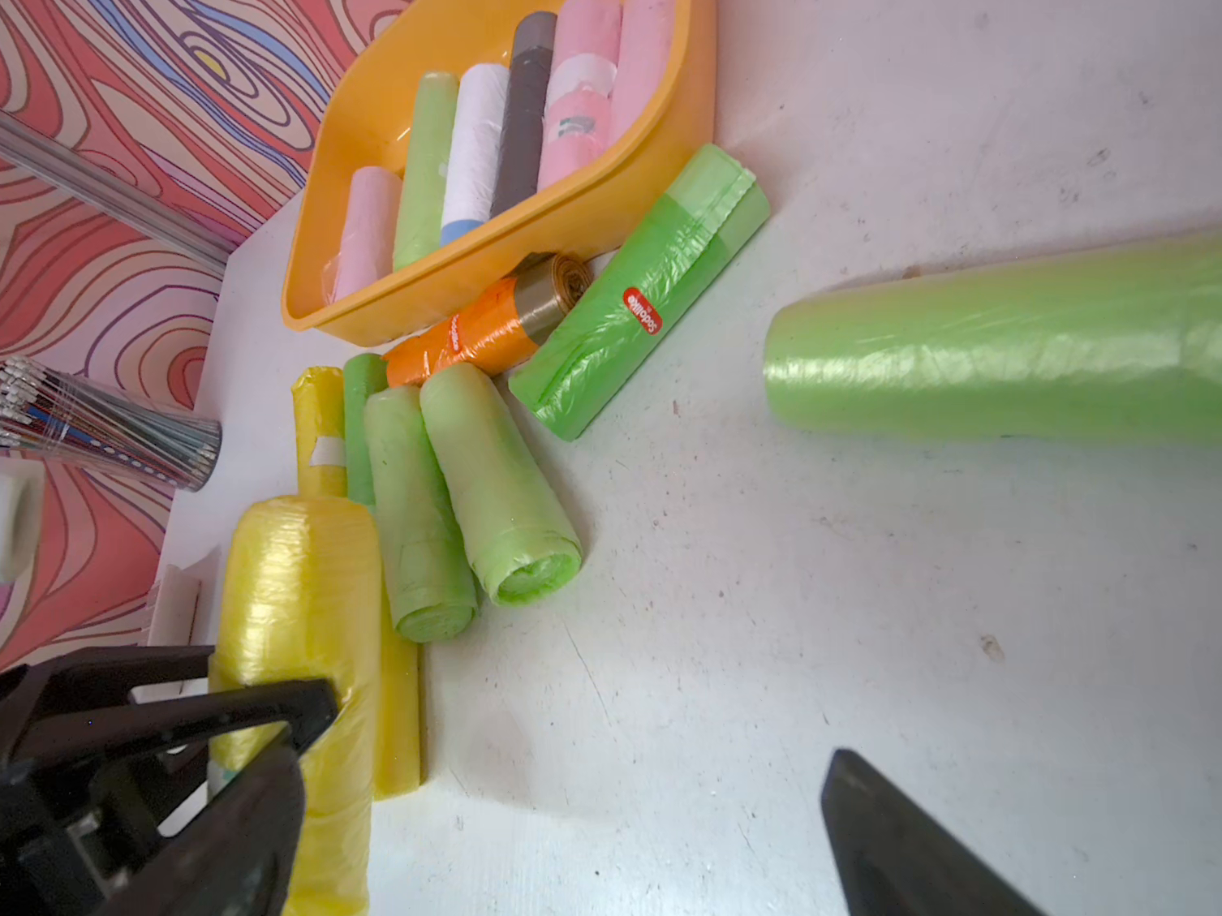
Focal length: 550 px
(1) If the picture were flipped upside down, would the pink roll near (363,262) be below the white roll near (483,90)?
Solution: no
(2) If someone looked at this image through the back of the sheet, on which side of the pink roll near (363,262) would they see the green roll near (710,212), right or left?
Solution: left
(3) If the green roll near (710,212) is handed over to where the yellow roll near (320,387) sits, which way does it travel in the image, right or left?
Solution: left
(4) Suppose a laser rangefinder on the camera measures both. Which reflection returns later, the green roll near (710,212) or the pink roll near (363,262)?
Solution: the pink roll
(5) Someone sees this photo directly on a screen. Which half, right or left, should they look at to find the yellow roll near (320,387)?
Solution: left
